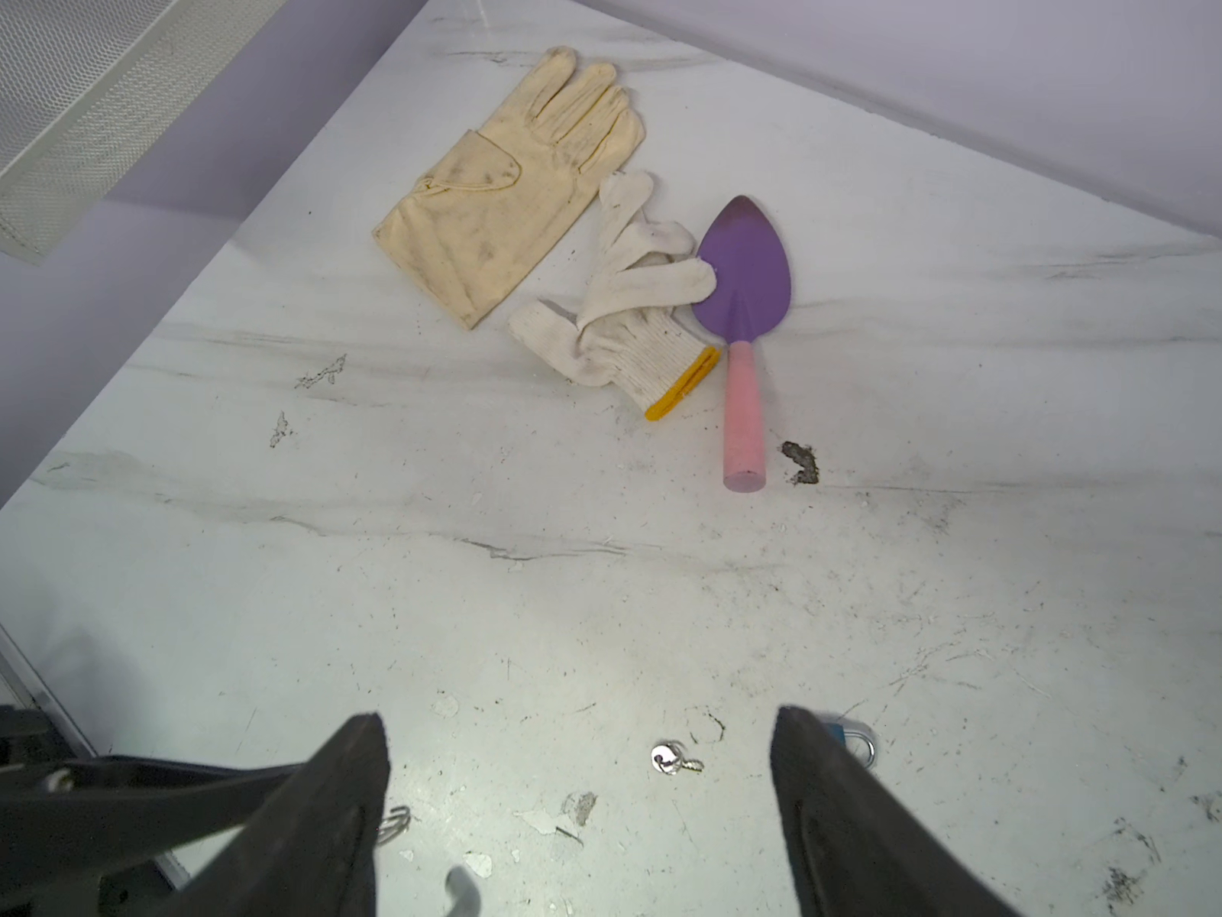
Question: dist the purple scoop at pixel 744,310 to the white glove at pixel 626,345?
Answer: 8.9 centimetres.

Question: I need the length of the yellow glove at pixel 489,212.
Answer: 23.7 centimetres.

Question: Which is further into the scene, the purple scoop at pixel 744,310 or the yellow glove at pixel 489,212?
Answer: The yellow glove.

